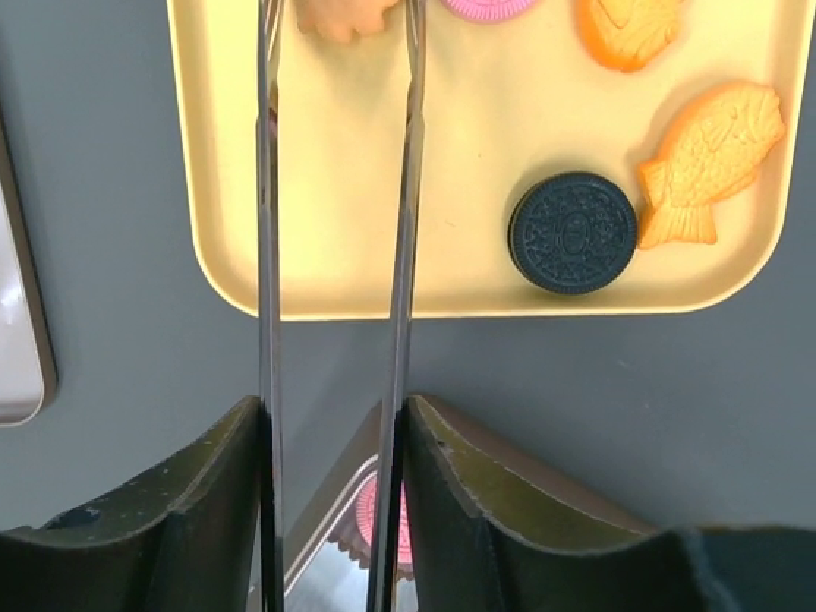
Query: Which way would you flick the pink cookie at [491, 2], right or left from the camera's view, to shrink its gap to the scalloped orange cookie at [629, 10]?
[a] right [b] left
Result: a
Query: If I pad the canvas so the scalloped orange cookie at [629, 10] ends up centred, which side needs the extra padding, left or right?
[a] right [b] left
Result: a
